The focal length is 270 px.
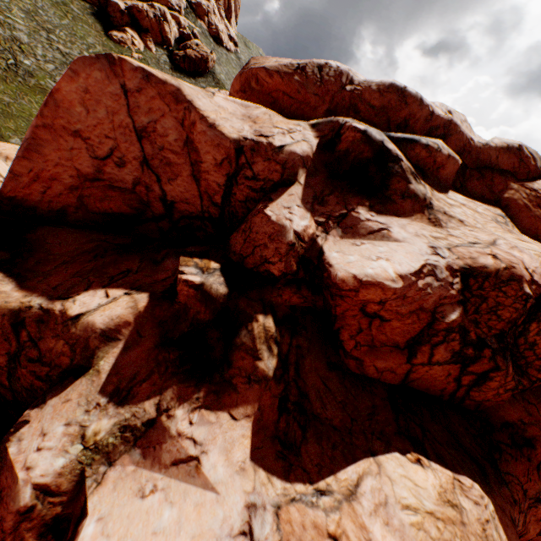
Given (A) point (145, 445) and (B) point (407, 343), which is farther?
(B) point (407, 343)

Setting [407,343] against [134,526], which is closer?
[134,526]

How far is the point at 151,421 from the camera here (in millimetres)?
12312

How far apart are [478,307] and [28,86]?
48.7 meters

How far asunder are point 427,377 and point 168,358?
46.1ft

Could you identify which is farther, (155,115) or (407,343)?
(155,115)

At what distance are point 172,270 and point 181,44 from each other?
62650 millimetres

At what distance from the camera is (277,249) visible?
15680mm

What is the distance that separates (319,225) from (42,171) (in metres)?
18.6

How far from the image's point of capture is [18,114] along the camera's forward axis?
95.1 ft

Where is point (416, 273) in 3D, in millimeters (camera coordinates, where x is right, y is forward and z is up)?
(7522, 13953, -153)

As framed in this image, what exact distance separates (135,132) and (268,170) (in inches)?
372

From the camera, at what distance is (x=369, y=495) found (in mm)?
10375

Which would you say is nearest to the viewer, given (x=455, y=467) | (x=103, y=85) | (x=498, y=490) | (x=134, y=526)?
(x=134, y=526)

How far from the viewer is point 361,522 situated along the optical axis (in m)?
9.69

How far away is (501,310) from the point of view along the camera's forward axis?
1404 centimetres

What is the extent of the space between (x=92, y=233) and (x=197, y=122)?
10251 mm

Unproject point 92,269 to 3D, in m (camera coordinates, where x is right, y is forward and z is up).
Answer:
(-10.25, 15.59, 0.07)

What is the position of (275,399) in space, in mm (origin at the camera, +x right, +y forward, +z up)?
(266, 13086, -6236)

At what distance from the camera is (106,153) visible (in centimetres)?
1873

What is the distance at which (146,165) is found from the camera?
19375 mm

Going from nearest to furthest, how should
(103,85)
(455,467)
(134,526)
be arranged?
(134,526)
(455,467)
(103,85)

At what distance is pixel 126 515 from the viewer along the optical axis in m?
10.2
